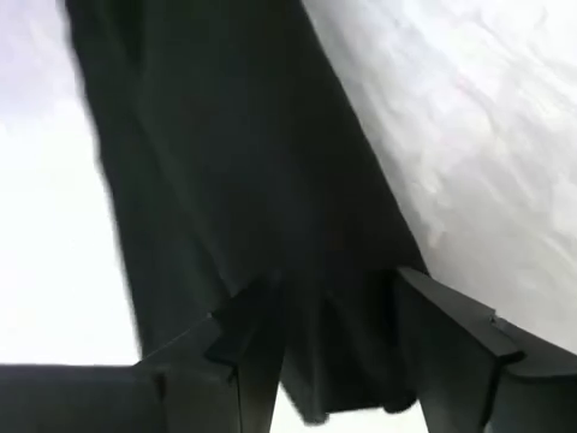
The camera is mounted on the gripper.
At what distance from the camera does pixel (494,328) appear, in centimetres? Roughly is fine. Leave out the unit.
7
i need the depth for pixel (398,61)
I need it in centimetres. Roughly is fine. Leave out the unit.
15
What's the straight distance from pixel (241,338) over to pixel (41,229), in centimetres? Roughly is fine. Leave out the unit.
22
